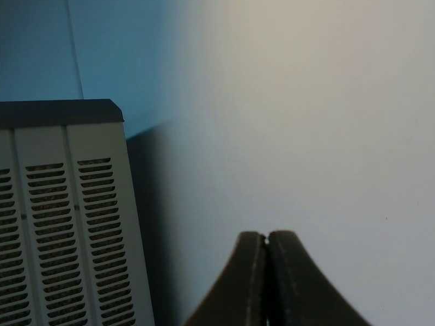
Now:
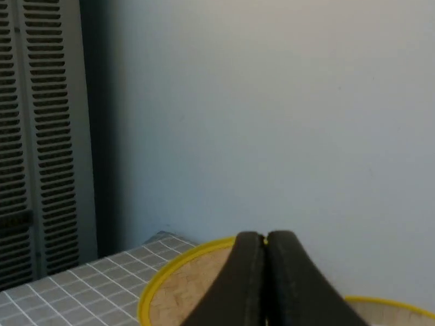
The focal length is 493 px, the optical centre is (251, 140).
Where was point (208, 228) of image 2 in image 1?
out of view
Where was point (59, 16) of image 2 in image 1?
[113, 188]
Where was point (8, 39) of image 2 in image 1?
[69, 217]
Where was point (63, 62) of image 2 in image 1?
[120, 230]
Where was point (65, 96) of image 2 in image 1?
[124, 261]
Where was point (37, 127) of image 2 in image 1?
[99, 297]
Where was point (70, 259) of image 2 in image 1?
out of view
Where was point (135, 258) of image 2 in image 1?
out of view
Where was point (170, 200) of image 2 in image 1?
out of view
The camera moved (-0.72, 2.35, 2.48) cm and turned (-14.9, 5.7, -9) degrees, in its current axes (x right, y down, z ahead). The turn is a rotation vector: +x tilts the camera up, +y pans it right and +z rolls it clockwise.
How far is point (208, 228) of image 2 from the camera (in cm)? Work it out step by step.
Match in image 1: out of view, so can't triangulate
Estimated depth ≈ 104.7 cm
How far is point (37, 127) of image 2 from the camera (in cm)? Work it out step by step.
Match in image 1: (99, 297)
Lens distortion: small
Corrected for the turn = (99, 297) rotated by (14.9, -5.7, 9) degrees = (38, 138)
Shift in y = 138 - 127 = 11 px
Pixels from centre = 138 - 140 = -2 px
Depth = (focal length · move down - pixels from centre · move ahead) / shift = (493 · 2.35 - (-2) · 2.48) / 11 = (1158.55 - (-4.96)) / 11 = 1163.51 / 11 = 105.8 cm
